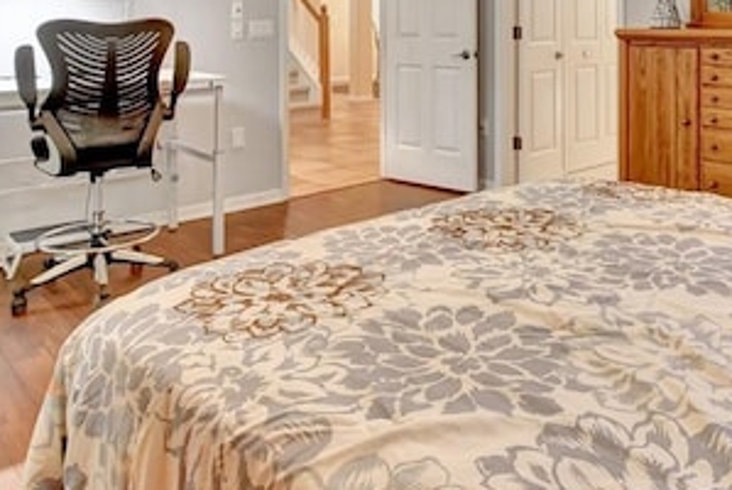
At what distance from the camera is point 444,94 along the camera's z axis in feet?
17.6

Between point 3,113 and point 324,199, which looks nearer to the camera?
point 3,113

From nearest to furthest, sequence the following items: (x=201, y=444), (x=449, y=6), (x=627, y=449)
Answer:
(x=627, y=449) → (x=201, y=444) → (x=449, y=6)

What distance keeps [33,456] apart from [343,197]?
399cm

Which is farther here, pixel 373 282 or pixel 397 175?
pixel 397 175

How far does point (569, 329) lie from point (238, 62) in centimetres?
411

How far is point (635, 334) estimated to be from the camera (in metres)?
1.20

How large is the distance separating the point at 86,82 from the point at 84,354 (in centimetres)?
235

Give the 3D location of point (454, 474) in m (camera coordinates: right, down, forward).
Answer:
(0.10, 0.24, 0.89)

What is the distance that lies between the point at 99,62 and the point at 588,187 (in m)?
2.21

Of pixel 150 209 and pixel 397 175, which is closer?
pixel 150 209

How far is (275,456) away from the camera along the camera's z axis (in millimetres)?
988

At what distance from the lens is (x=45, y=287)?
12.9 feet

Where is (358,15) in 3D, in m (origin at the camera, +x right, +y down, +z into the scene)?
(-0.09, -2.94, 10.39)

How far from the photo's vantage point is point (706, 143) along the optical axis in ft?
11.6

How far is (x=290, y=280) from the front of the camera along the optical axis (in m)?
1.53

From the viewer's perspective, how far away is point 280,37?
202 inches

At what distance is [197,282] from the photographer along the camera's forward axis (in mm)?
1543

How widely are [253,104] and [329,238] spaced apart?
3.49 metres

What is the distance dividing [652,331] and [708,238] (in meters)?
0.54

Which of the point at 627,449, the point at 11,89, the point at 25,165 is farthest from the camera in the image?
the point at 25,165

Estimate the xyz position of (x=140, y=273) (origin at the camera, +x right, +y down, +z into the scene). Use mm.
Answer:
(-1004, 110, 4020)

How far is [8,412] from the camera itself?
8.97 ft
